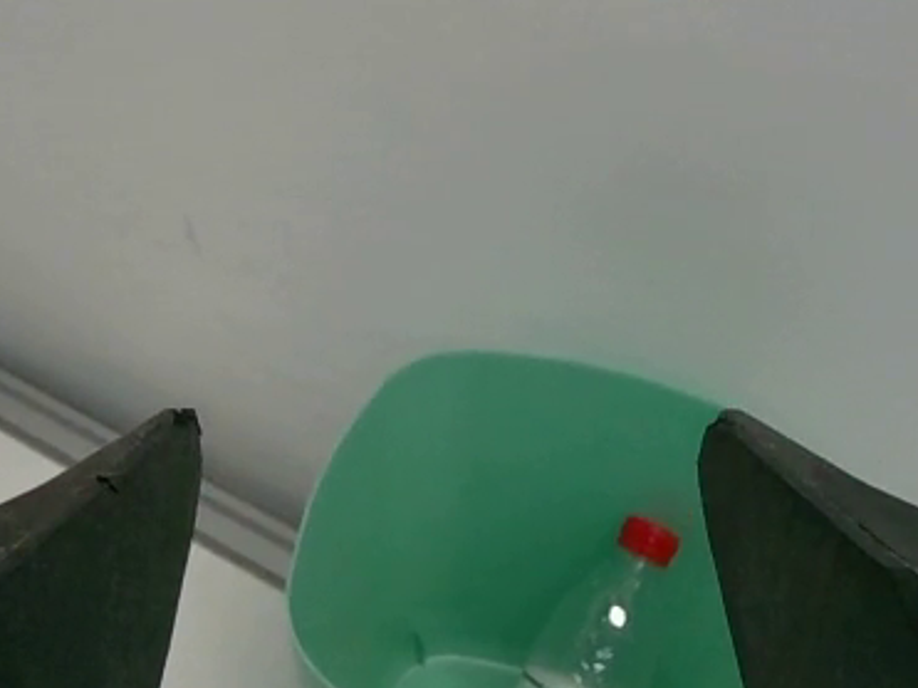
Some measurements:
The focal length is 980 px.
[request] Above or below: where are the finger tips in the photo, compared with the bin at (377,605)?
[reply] above
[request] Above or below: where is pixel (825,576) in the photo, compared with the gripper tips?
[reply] below
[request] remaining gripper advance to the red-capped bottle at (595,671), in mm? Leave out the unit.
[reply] 99
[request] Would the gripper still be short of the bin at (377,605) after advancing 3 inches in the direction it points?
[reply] yes
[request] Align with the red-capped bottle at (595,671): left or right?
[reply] right
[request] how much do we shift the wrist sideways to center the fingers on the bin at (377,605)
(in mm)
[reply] left by 48
